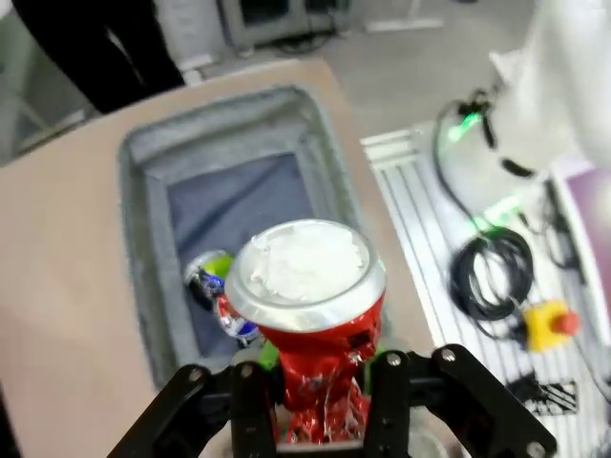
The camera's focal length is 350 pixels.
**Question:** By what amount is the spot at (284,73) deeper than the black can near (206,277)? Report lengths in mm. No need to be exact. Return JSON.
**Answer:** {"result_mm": 129}

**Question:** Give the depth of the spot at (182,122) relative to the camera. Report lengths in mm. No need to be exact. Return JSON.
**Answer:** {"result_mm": 345}

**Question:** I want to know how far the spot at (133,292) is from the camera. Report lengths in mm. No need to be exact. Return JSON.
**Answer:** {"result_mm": 284}

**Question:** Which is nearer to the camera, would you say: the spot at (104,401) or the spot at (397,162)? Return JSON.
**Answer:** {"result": "spot at (104,401)"}

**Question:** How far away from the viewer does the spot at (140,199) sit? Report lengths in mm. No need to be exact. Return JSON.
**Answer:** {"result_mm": 353}

